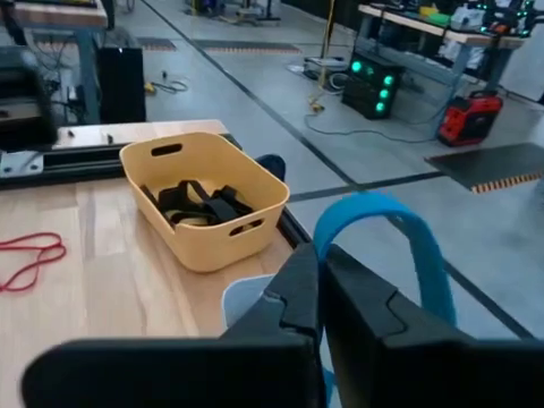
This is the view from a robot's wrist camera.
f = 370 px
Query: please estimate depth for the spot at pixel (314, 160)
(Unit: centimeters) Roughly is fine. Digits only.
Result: 247
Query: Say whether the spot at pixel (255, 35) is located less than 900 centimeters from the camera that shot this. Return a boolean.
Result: true
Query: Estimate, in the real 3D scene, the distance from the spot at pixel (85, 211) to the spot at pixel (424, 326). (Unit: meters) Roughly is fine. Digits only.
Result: 0.50
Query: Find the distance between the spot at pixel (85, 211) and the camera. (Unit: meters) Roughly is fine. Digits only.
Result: 0.48
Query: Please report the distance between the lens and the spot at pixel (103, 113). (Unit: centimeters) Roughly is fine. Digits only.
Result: 218
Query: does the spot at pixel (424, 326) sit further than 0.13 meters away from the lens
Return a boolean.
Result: false
